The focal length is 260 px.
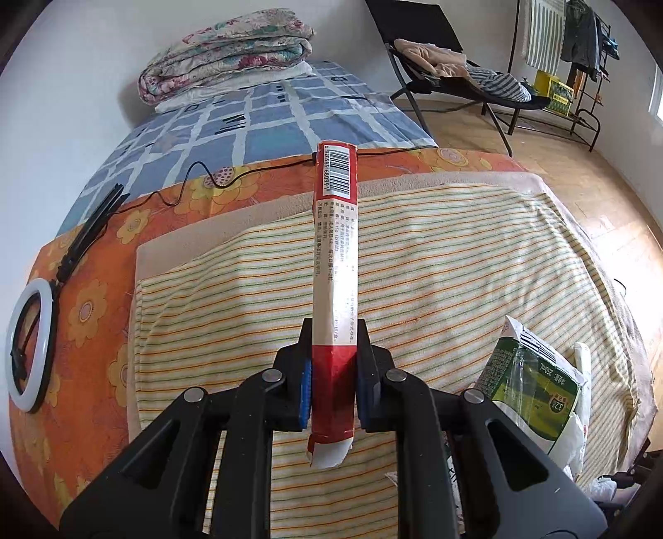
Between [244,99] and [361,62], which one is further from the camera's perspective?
[361,62]

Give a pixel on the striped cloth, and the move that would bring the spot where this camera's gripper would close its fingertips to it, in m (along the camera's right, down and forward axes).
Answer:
[456,270], offset (0.120, -0.027, 0.096)

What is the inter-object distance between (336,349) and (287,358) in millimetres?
19

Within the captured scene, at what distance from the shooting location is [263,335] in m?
0.190

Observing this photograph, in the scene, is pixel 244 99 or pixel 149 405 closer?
pixel 149 405

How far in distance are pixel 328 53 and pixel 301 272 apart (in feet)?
4.917

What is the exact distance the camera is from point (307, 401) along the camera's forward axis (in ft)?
0.233

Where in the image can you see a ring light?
[29,348]

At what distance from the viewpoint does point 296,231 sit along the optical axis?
0.822 ft

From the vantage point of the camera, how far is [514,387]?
11.4 cm

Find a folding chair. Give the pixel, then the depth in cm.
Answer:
(456, 79), 58.7 cm

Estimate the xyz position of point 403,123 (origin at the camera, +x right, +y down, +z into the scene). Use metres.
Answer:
(0.162, -0.315, 0.507)

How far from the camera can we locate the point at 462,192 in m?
0.286

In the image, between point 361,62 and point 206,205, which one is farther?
point 361,62

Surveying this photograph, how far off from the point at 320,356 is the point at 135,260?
31.2cm

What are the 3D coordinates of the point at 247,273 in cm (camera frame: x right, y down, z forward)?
(-7.7, 1.0, 22.1)

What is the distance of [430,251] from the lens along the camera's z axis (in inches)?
9.35

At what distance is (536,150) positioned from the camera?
3.672 ft

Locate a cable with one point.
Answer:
[198, 163]

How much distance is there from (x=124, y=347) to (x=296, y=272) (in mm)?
213

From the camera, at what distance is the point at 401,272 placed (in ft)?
0.738
